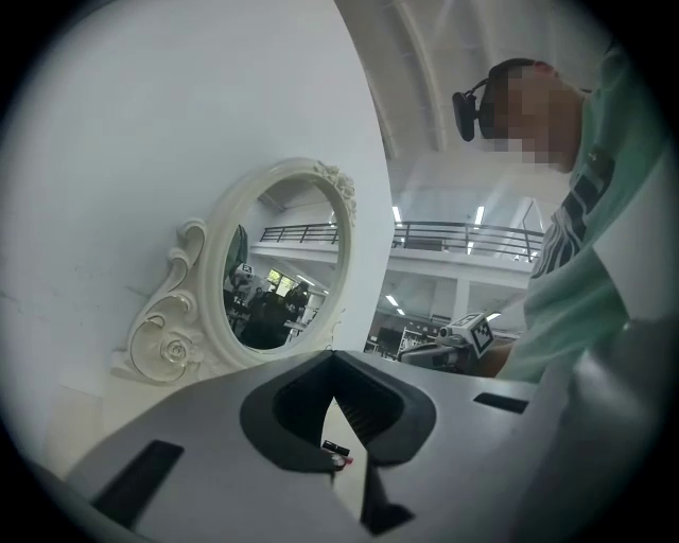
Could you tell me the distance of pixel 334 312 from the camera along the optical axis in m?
0.586

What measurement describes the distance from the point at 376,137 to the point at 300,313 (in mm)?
1012

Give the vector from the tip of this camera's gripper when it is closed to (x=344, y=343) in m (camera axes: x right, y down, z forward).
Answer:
(0.023, 0.275, 0.592)

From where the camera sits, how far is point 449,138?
275.1 centimetres

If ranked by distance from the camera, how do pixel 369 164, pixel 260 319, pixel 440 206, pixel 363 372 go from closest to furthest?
pixel 363 372 → pixel 260 319 → pixel 369 164 → pixel 440 206

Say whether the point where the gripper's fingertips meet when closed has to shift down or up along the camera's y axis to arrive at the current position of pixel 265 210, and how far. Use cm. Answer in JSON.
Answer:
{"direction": "up", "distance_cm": 19.5}

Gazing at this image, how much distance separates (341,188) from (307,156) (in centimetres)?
14.5

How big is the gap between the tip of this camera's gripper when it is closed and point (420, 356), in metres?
0.207

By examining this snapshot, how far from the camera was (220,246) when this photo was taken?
0.801 ft

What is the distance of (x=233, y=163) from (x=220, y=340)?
0.358 m

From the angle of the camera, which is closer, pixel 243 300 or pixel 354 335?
pixel 243 300

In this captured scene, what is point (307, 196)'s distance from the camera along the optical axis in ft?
1.429

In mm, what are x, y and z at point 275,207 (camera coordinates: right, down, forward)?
(-150, -157, 358)

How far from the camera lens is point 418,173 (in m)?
3.274

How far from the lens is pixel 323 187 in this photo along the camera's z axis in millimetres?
454

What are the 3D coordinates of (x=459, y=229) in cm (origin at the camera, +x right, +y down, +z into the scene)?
(265.3, -92.4, 292.6)

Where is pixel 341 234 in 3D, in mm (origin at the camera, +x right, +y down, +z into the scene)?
(13, -139, 587)

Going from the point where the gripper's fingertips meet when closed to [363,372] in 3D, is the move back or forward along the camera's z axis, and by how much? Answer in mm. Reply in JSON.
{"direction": "back", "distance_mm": 37}

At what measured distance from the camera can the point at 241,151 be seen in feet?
0.840

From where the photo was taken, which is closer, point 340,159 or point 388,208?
point 340,159

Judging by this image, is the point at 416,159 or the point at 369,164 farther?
the point at 416,159

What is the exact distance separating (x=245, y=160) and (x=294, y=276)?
32.2cm

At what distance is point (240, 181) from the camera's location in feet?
0.875

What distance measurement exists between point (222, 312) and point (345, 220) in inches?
18.32

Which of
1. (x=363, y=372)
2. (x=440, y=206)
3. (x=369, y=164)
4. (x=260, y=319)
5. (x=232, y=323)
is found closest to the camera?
(x=363, y=372)

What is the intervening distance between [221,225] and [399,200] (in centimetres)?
412.7

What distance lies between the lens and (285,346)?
0.454m
